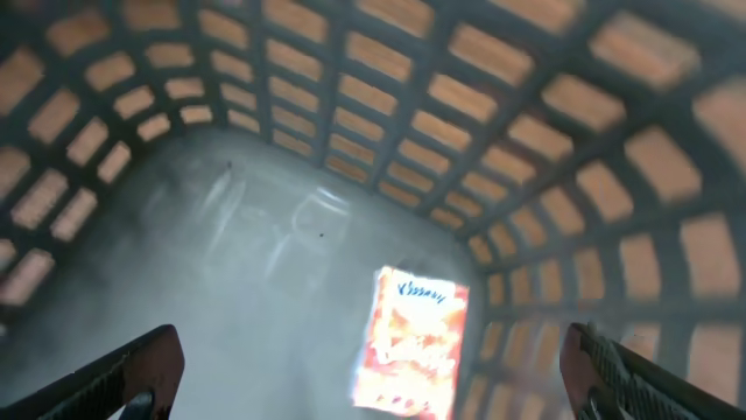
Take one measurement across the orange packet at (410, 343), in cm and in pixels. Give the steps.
Actual size: about 5.1 cm
Edges: (366, 335), (460, 354)
Apparent size = sqrt((460 - 366)^2 + (354 - 335)^2) = 96 px
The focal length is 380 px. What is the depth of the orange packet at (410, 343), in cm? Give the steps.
Distance from the camera = focal length * actual size / apparent size = 380 * 5.1 / 96 = 20.2 cm
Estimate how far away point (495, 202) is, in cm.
18.9
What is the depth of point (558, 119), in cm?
13.3
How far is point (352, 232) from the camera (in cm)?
23.9
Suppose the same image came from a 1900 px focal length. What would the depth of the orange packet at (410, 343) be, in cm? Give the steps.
Distance from the camera = focal length * actual size / apparent size = 1900 * 5.1 / 96 = 100.9 cm
